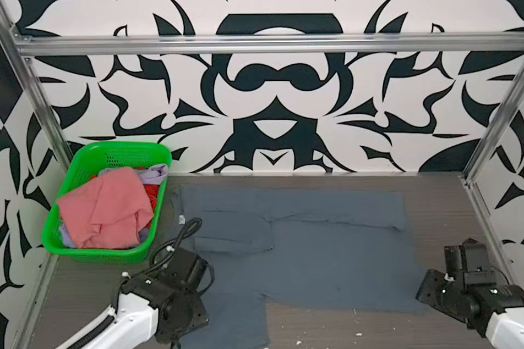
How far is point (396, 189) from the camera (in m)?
1.249
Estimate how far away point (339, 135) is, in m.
1.178
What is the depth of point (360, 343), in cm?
91.8
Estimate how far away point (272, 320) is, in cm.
94.7
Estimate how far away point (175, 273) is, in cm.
68.0
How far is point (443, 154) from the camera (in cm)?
122.6
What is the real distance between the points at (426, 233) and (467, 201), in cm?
20.2
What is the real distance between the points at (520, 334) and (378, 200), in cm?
67.1
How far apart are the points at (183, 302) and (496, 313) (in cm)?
44.9
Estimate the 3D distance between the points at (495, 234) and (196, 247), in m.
0.828
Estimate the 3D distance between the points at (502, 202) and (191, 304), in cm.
89.7
